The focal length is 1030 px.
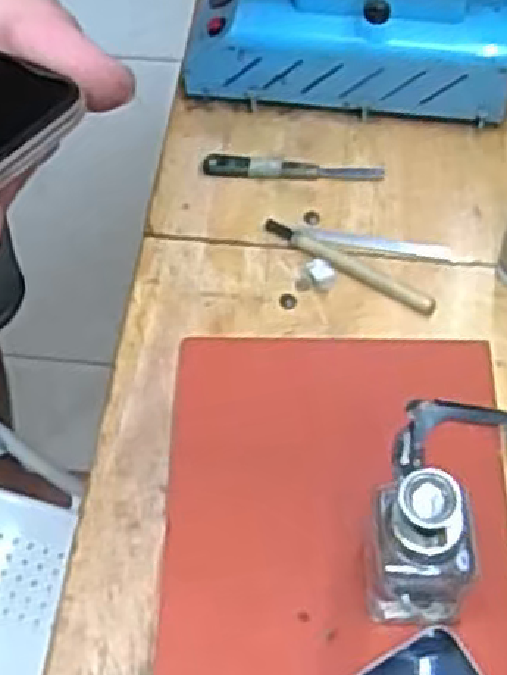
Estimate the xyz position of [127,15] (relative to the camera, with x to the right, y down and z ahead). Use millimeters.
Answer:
(-218, -554, 1715)

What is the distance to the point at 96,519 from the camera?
2.080 feet

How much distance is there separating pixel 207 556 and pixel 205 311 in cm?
16.3

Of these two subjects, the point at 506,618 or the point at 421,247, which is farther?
the point at 421,247

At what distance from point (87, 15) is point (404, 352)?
1260 millimetres

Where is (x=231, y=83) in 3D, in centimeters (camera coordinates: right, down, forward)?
(-1.6, -18.9, 75.1)

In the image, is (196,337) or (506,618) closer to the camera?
(506,618)

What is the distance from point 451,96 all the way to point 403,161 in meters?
0.058

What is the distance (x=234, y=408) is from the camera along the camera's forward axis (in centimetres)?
65.8

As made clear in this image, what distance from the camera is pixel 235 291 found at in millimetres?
708

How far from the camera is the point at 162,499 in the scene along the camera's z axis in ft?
2.095

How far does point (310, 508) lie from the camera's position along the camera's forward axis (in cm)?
62.8

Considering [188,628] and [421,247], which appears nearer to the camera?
[188,628]

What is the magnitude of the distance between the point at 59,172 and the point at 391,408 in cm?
106.0

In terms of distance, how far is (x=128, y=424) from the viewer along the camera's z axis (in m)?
0.658

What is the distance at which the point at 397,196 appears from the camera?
73.2 centimetres

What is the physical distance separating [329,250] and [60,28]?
474 mm

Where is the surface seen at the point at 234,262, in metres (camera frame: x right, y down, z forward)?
(-0.013, -0.053, 0.718)

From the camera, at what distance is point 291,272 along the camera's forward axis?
0.706 m

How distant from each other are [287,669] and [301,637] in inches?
0.73

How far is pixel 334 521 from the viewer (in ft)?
2.042
